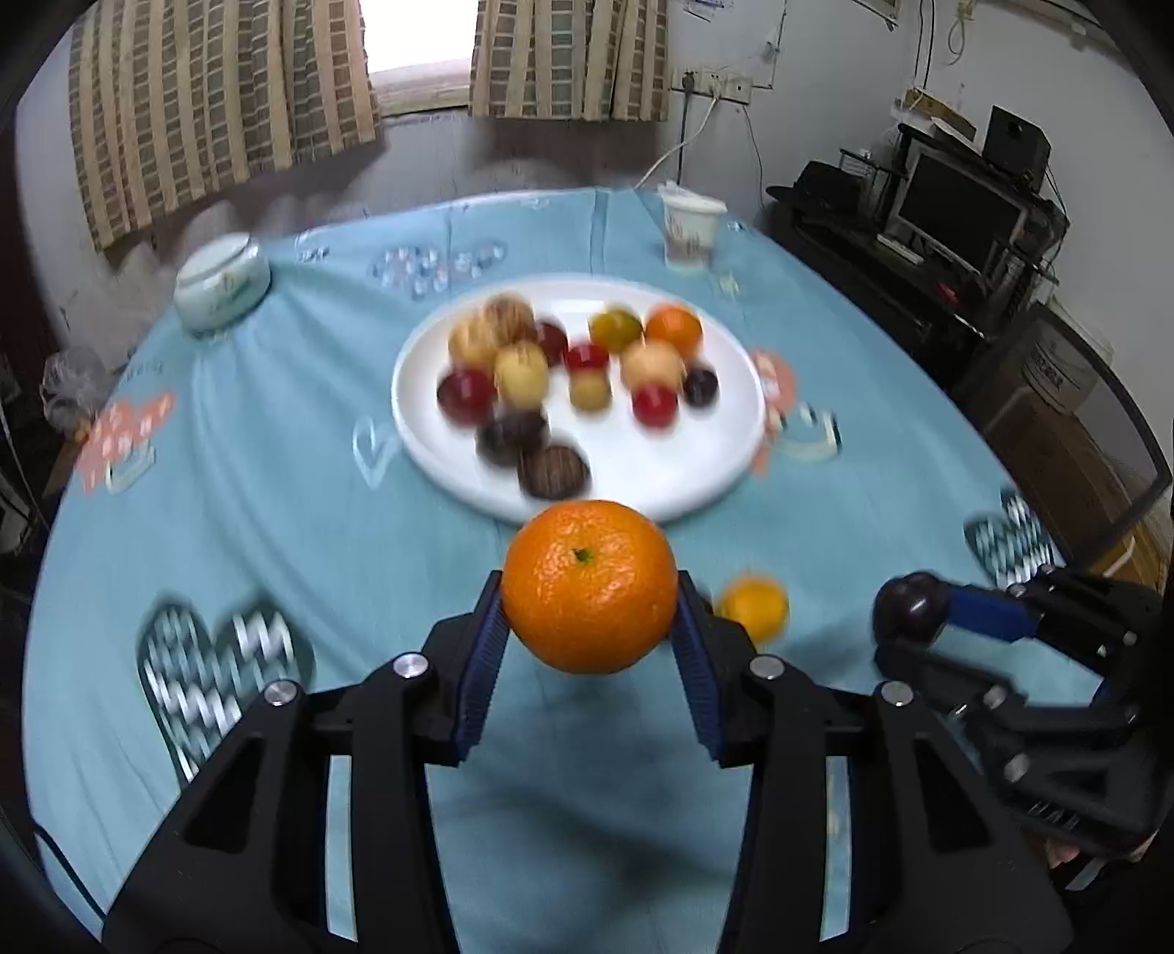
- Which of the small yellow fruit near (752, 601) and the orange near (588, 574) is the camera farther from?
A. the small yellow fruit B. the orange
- A. the small yellow fruit
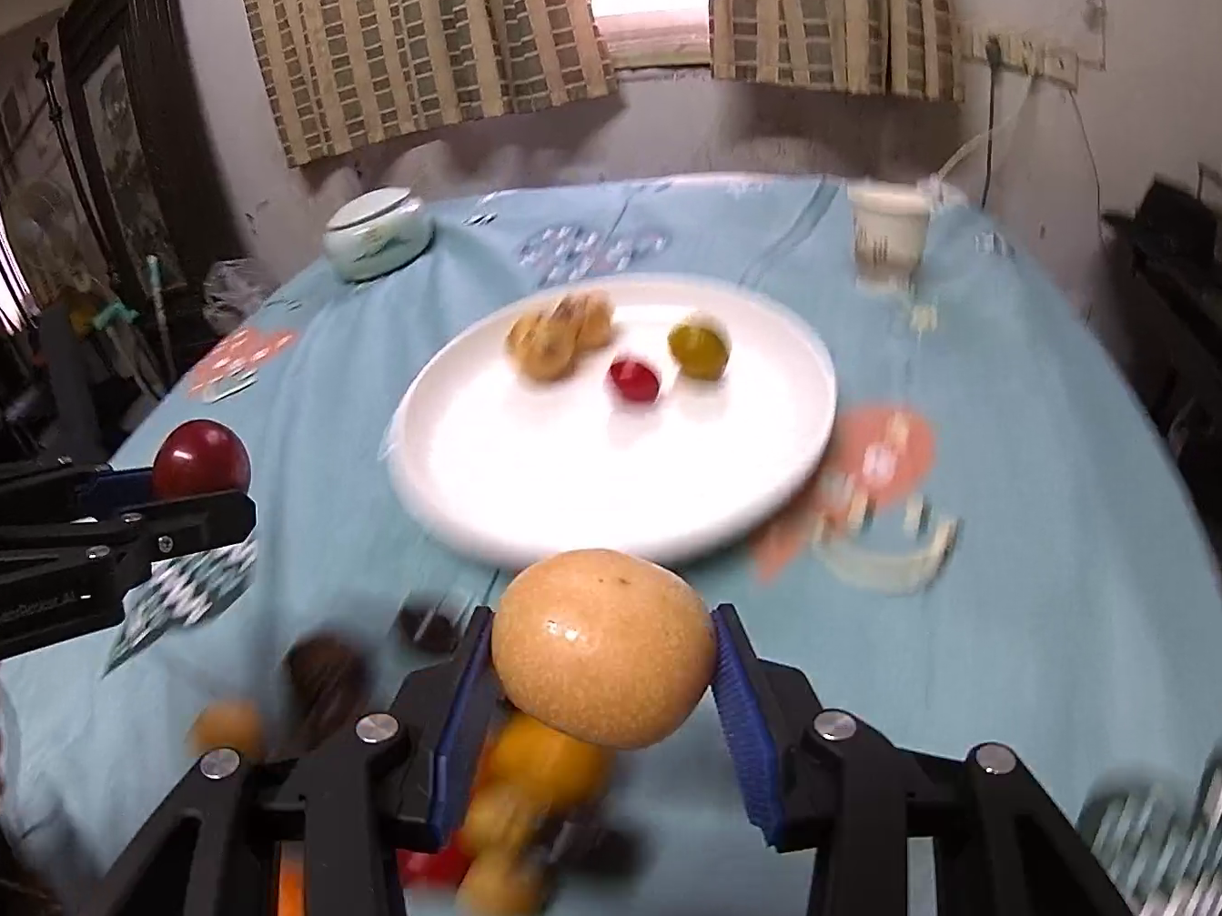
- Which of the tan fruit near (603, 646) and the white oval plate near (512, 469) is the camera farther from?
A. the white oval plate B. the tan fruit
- A. the white oval plate
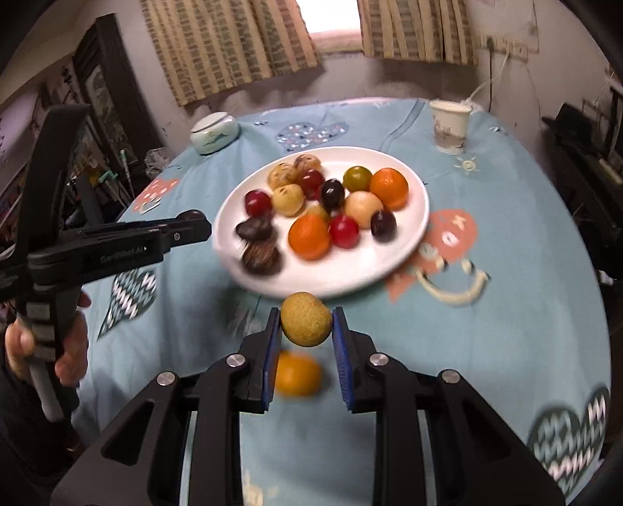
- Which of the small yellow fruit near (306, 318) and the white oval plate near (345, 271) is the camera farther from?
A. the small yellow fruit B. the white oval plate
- B. the white oval plate
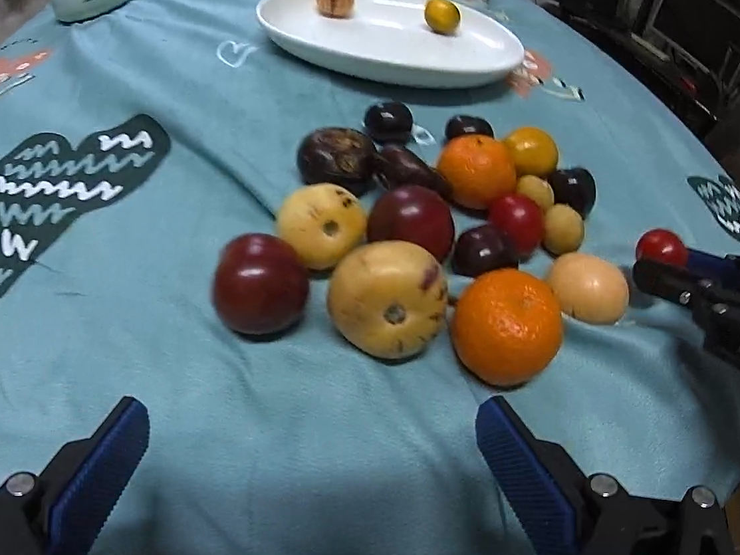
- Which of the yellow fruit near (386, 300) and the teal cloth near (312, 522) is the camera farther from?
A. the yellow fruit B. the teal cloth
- A. the yellow fruit
